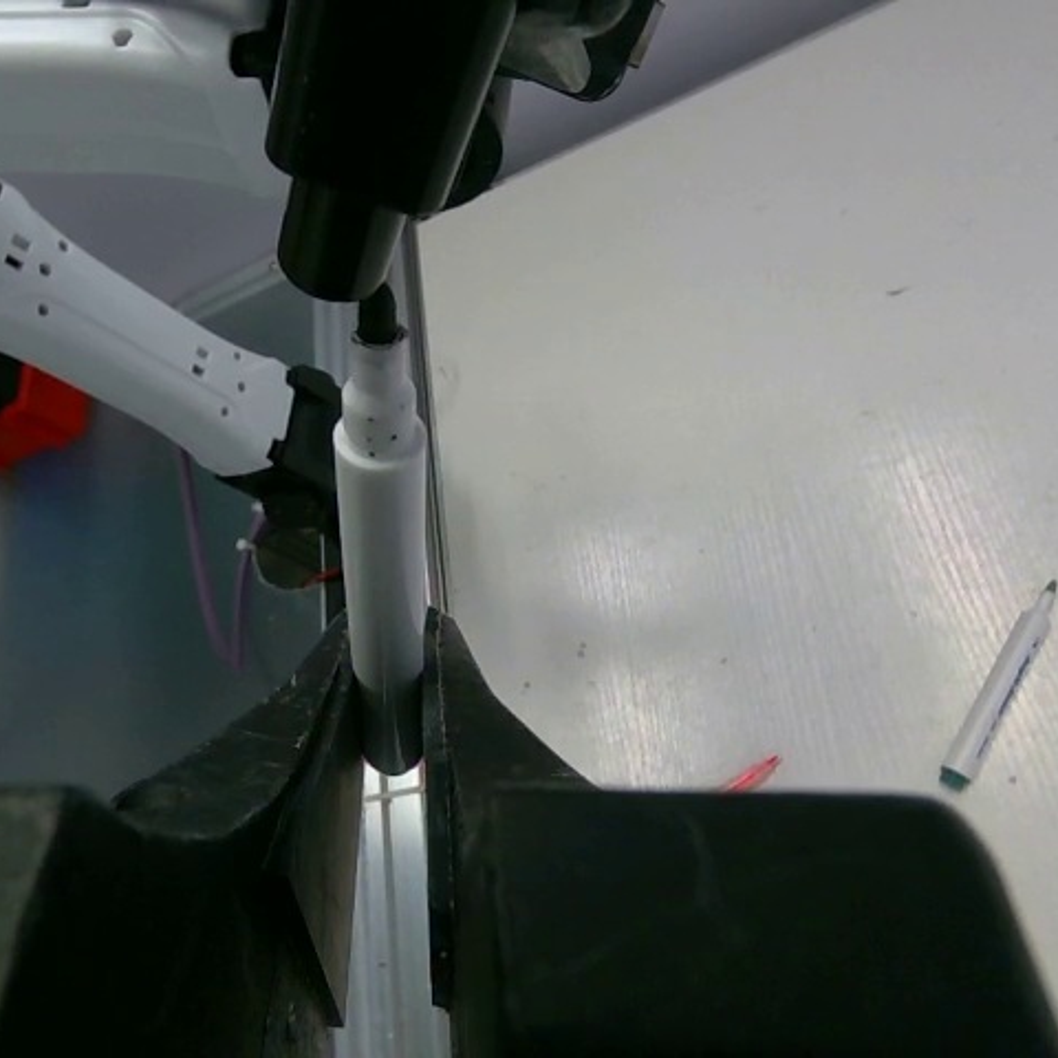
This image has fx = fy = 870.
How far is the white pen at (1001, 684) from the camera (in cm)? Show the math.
True size ~ 11.3 cm
Edge pixels: (950, 787), (1053, 580)
Size in the image = sqrt((1053 - 950)**2 + (787 - 580)**2) = 231 px
Depth = focal length * true size / size in the image = 870 * 11.3 / 231 = 42.6 cm
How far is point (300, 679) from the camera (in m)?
0.112
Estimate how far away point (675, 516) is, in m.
0.528
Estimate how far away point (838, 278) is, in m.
0.529
